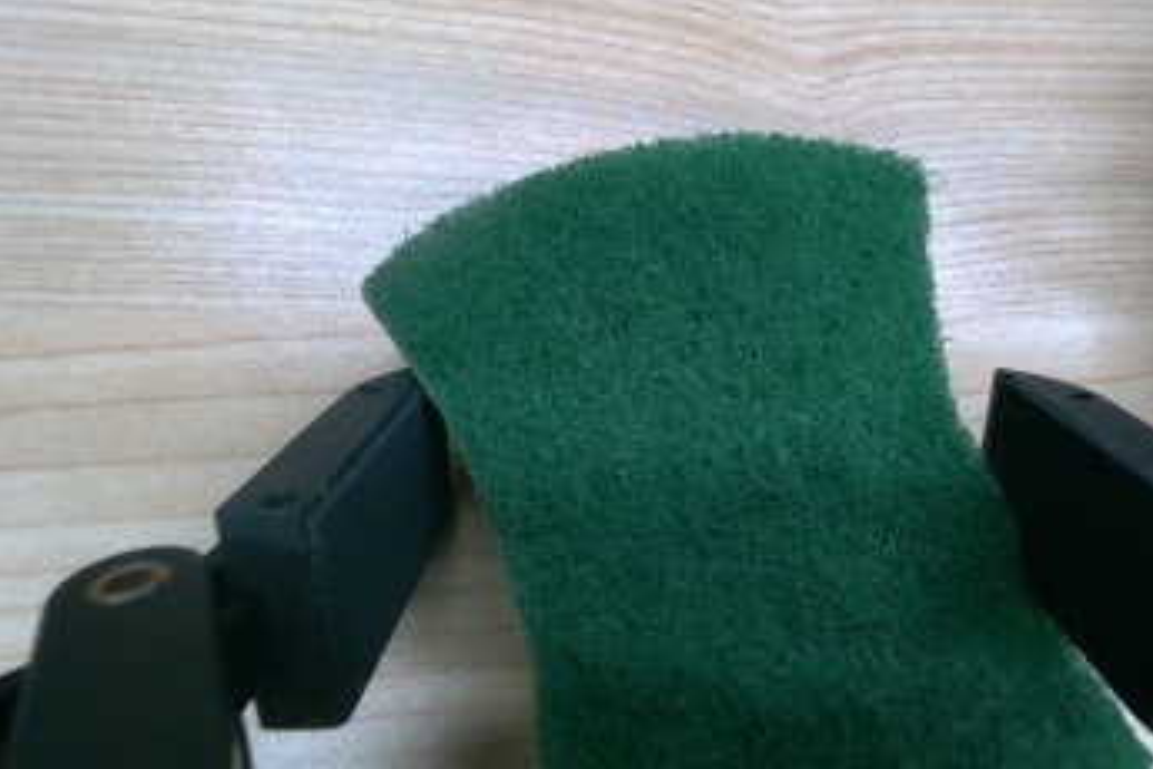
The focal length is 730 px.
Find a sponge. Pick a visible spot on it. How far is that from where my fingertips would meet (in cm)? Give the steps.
Where the fingertips would meet: pixel (707, 416), depth ~ 11.4 cm
Sponge: pixel (656, 315), depth ~ 8.3 cm
Ahead = object depth - fingertip depth = 8.3 - 11.4 = -3.1 cm
Right of the fingertips ~ -0.8 cm
Down from the fingertips ~ -1.3 cm
Total distance = sqrt(ahead**2 + right**2 + down**2) = sqrt((-3.1)**2 + (-0.8)**2 + (-1.3)**2) = 3.5 cm
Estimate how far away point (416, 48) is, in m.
0.121
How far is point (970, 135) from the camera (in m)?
0.132
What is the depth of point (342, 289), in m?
0.112
